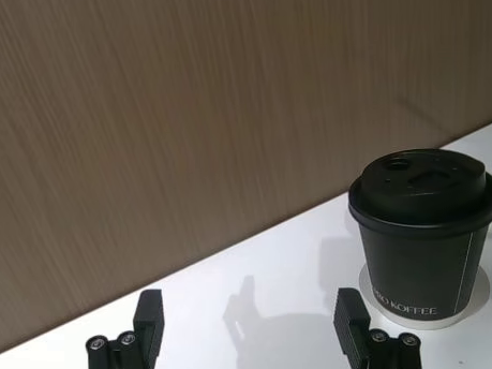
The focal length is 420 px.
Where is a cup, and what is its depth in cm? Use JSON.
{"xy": [425, 205], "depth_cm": 22.5}
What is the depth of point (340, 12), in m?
0.394
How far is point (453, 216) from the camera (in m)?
0.224
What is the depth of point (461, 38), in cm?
48.0
